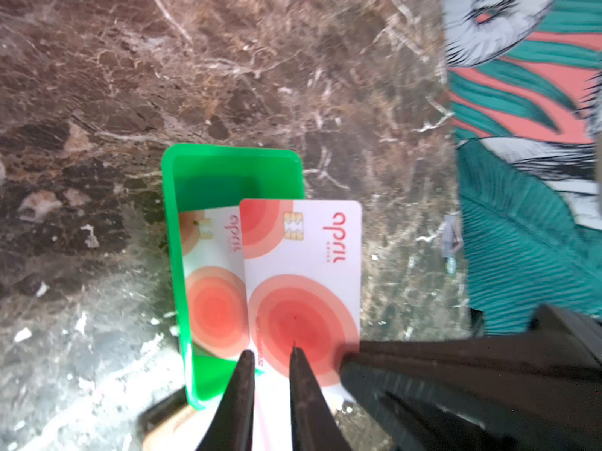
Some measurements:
the white credit card near <303, 280> distance from lens - 10.2 cm
the spot at pixel <221, 137> camera range - 17.7 cm
distance camera to the spot at pixel <80, 240> - 12.0 cm
Distance (the spot at pixel <476, 156>, the white credit card near <303, 280>) - 59.4 cm
measured depth of the spot at pixel <500, 255> - 56.2 cm
Distance (the spot at pixel <80, 240>, the spot at pixel <53, 189>) - 2.7 cm
